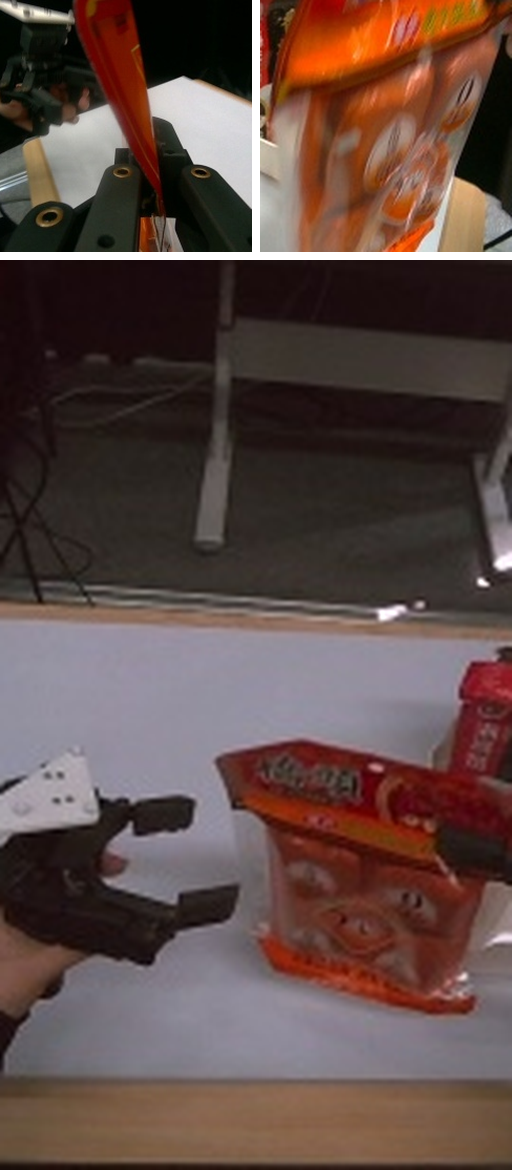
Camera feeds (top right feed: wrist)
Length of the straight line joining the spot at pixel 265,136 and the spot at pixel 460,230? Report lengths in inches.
Approx. 10.1 in
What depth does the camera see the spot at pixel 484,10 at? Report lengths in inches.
Approx. 7.5 in
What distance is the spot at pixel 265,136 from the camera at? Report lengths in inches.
Approx. 15.6 in
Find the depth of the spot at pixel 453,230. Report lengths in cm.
Approx. 44.8 cm
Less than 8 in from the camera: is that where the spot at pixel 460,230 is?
No
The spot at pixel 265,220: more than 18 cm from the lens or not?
Yes
